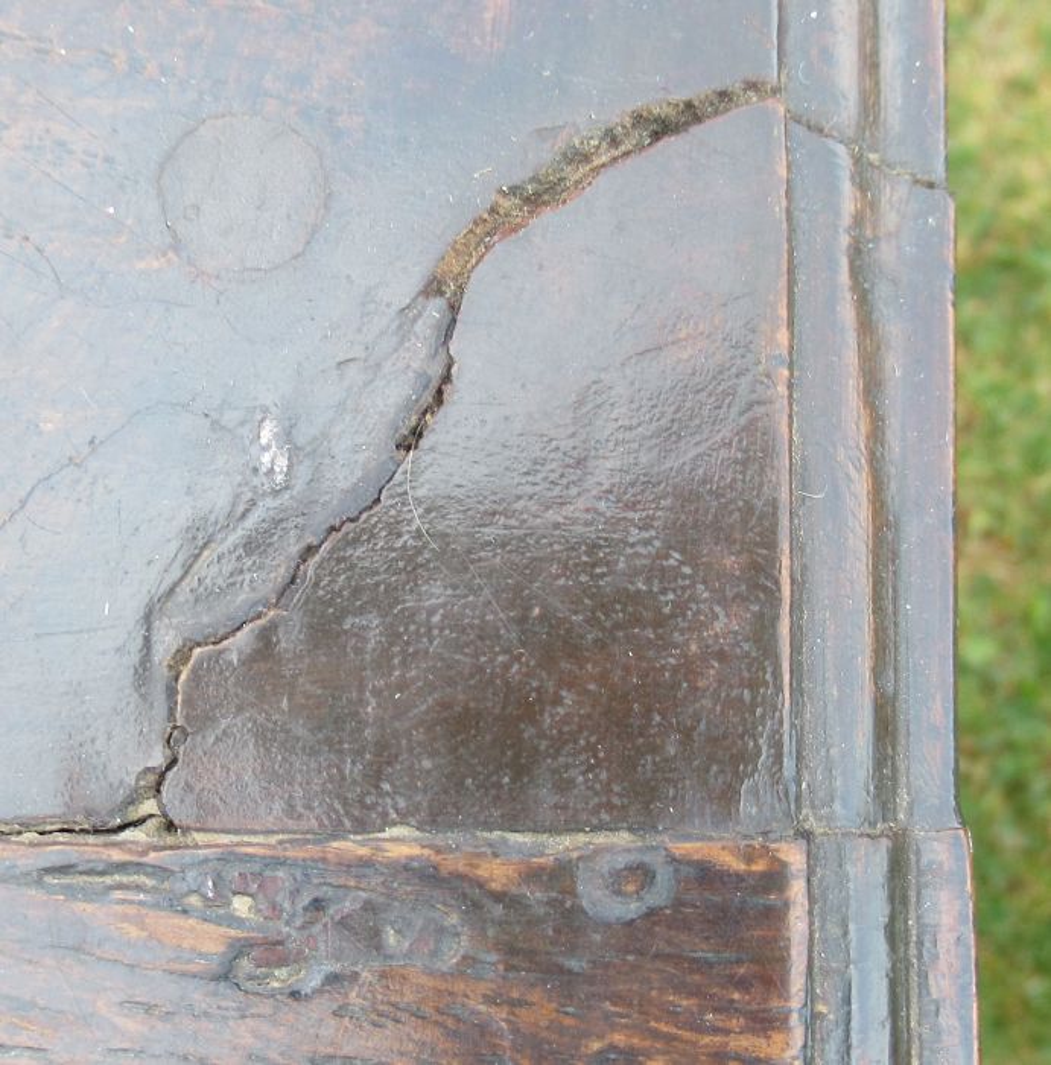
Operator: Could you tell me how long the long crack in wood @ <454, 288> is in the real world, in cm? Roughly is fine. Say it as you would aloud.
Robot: twelve centimetres
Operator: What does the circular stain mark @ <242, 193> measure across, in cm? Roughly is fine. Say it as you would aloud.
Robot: two centimetres
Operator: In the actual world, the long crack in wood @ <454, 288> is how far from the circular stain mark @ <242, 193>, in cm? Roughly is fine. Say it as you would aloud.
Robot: three centimetres
